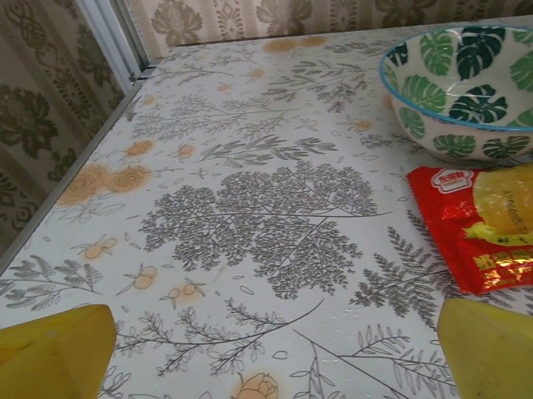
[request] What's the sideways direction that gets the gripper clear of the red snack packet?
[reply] Left.
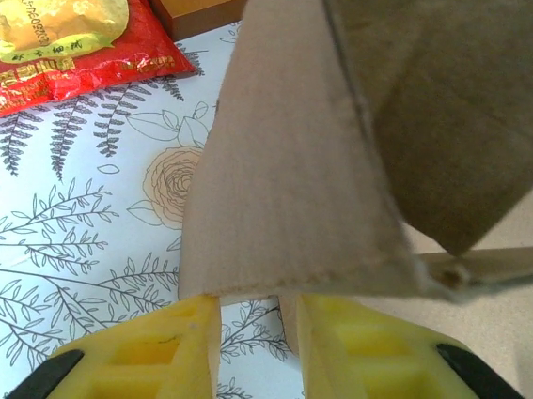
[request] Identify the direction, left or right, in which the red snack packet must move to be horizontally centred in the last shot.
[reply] Right.
